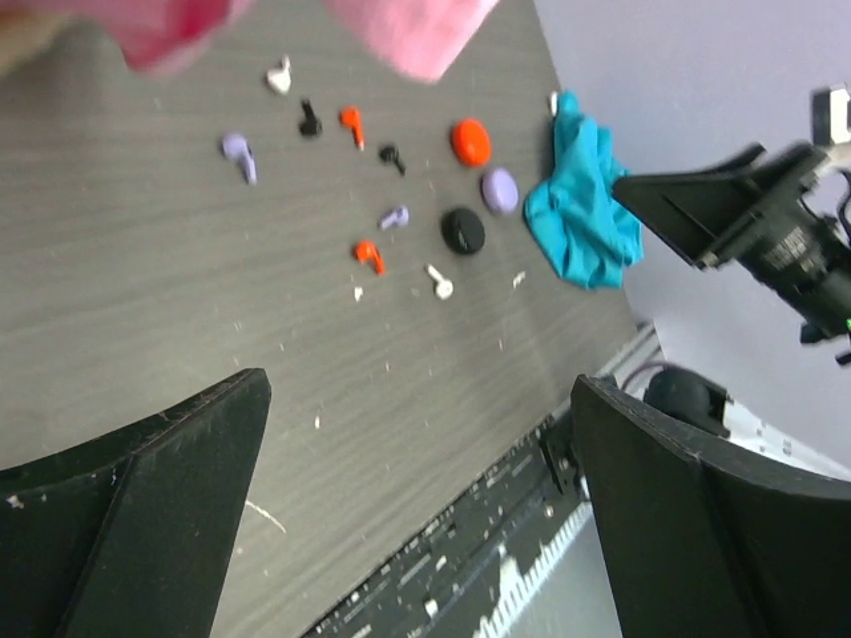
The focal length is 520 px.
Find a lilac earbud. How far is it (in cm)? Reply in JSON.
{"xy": [234, 145], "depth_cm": 34.5}
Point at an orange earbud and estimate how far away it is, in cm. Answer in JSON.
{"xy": [350, 116], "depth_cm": 43.1}
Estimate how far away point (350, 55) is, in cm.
45.6
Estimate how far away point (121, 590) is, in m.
0.078
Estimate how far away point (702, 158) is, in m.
0.723
